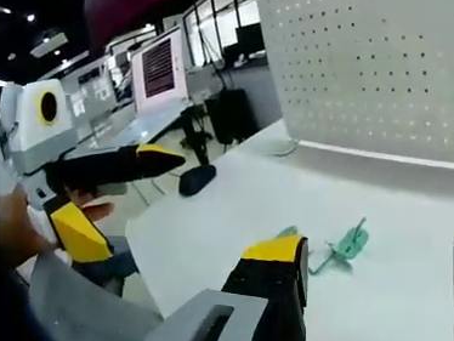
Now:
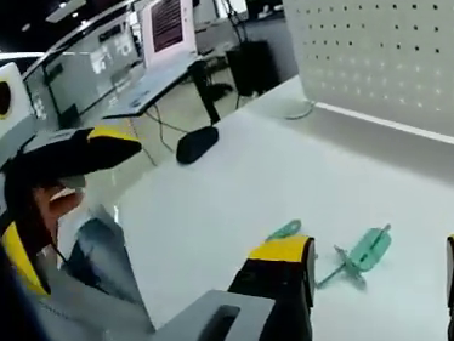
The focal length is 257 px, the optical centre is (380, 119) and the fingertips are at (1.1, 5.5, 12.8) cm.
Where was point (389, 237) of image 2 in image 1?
[365, 231]
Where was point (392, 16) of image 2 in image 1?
[362, 65]
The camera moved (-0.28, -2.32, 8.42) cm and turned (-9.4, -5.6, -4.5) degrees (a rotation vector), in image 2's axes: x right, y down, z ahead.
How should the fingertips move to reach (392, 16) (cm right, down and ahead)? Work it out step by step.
Same point in image 1: (362, 65)
Lens distortion: small
Without the rotation = (362, 65) rotated by (9.4, 5.6, 4.5) degrees = (393, 19)
Parallax in y = 19 − 16 = 3 px, too small to triangulate
Estimated depth ≈ 29.2 cm
Right of the camera ≈ 1.5 cm
Down from the camera ≈ -12.5 cm
Offset = (right, down, depth) − fingertips = (1.5, -12.5, 29.2) − (1.1, 5.5, 12.8) = (0.4, -18.0, 16.4) cm
Between the fingers? no
